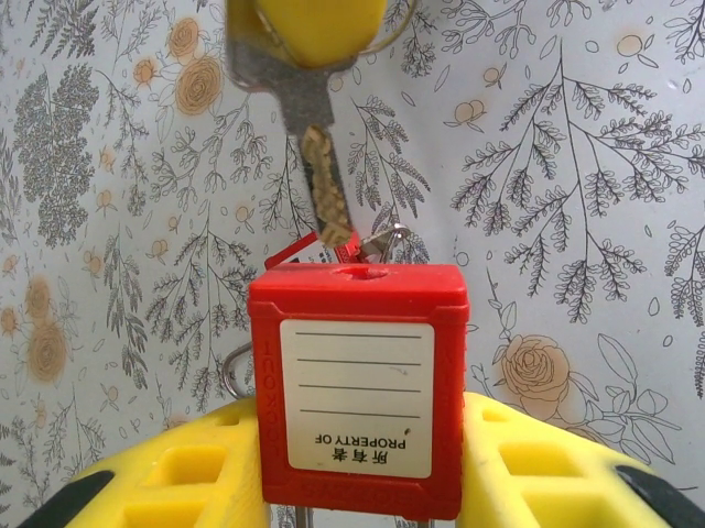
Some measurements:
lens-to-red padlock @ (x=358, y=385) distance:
7.4 centimeters
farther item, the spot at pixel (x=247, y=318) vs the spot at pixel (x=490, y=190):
the spot at pixel (x=247, y=318)
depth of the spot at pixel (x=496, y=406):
8.4 centimeters
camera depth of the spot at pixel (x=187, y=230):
26.5 centimeters
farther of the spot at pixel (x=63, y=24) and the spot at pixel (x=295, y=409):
the spot at pixel (x=63, y=24)
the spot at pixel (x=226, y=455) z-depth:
7.1 centimeters
